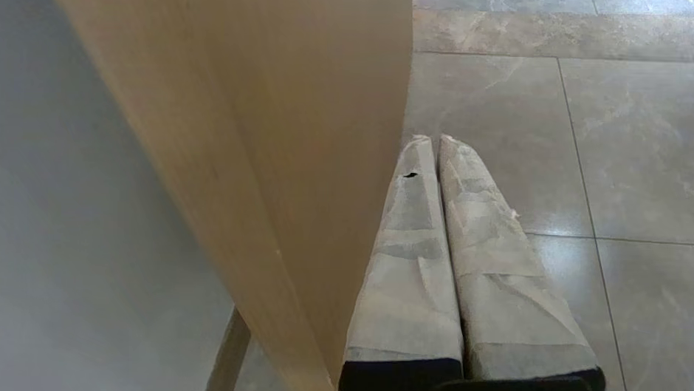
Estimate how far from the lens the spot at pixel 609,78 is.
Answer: 117.7 cm
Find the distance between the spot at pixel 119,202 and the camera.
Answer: 49.9 cm
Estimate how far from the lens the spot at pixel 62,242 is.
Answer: 43.0 cm
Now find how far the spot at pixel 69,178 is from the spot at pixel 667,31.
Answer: 152.2 cm
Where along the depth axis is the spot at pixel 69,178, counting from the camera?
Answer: 43.1 cm
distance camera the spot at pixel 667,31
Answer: 129.5 cm
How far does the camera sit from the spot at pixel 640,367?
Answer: 71.1 cm
